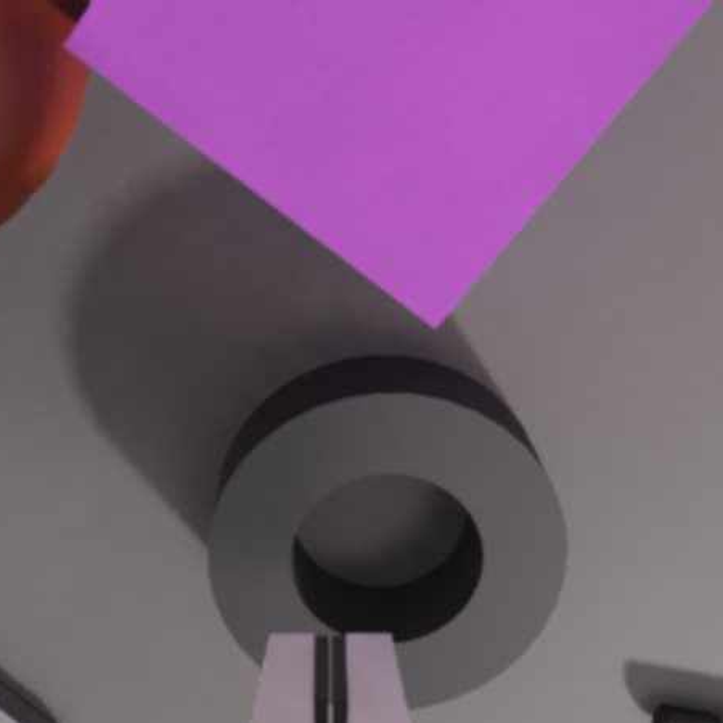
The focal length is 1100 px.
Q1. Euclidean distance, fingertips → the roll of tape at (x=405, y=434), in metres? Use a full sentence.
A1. The gap from the gripper tips to the roll of tape at (x=405, y=434) is around 0.039 metres.

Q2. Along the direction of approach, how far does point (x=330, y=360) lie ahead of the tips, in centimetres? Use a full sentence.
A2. The forward offset of point (x=330, y=360) from the gripper's fingertips along the tool axis is 4.5 centimetres.

